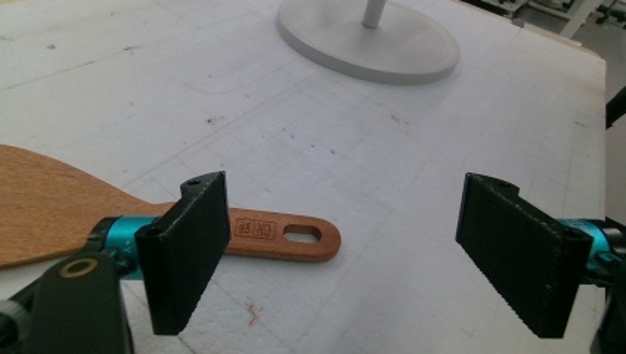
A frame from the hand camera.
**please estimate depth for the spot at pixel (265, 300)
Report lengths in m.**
In this image, the depth of the spot at pixel (265, 300) is roughly 0.15 m.

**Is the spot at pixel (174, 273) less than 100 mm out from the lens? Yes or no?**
yes

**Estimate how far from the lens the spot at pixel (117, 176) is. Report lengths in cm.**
The spot at pixel (117, 176) sits 18 cm from the camera.

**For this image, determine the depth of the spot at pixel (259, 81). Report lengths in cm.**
The spot at pixel (259, 81) is at a depth of 27 cm.

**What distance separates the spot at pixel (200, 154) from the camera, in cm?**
The z-distance from the camera to the spot at pixel (200, 154) is 20 cm.

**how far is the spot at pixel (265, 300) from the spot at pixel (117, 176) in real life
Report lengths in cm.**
Between the spot at pixel (117, 176) and the spot at pixel (265, 300), the distance is 11 cm.

